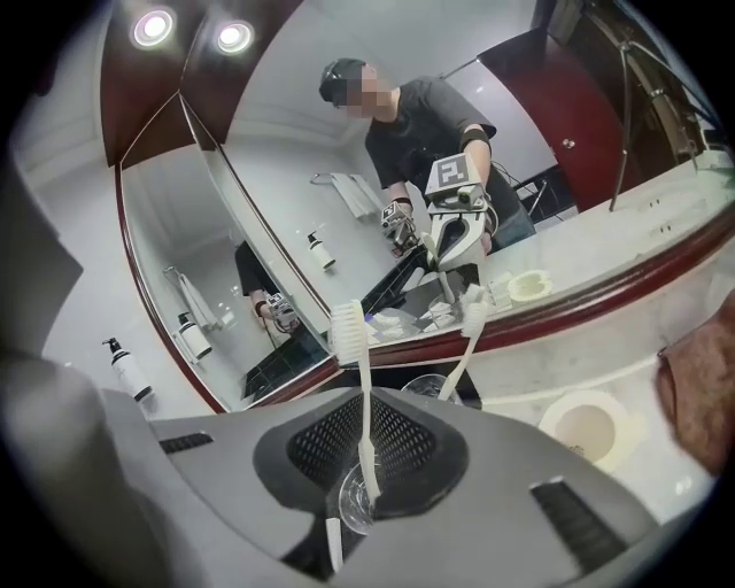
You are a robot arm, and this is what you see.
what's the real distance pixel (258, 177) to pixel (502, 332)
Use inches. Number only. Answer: 41.4
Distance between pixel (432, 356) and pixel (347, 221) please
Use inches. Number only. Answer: 39.8
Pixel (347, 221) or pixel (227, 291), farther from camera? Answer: pixel (227, 291)
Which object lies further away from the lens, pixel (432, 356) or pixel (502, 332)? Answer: pixel (432, 356)
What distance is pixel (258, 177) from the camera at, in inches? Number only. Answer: 25.9
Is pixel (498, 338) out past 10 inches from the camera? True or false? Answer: false
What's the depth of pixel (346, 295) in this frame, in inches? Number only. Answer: 31.9
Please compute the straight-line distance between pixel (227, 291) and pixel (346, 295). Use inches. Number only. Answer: 51.2
